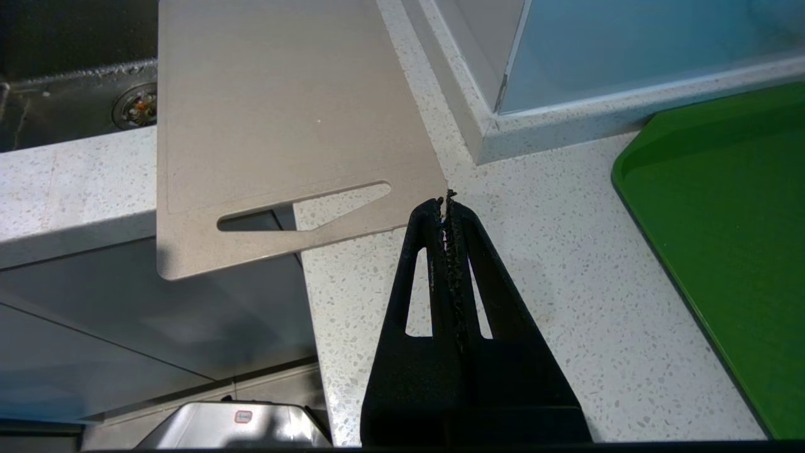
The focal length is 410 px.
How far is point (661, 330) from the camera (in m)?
0.308
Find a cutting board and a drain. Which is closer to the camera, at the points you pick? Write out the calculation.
Cutting board: at (292, 126), depth ≈ 39.5 cm
Drain: at (135, 106), depth ≈ 72.4 cm
Comparison: 39.5 < 72.4
Answer: cutting board
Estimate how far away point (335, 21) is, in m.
0.463
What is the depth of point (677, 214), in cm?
35.7
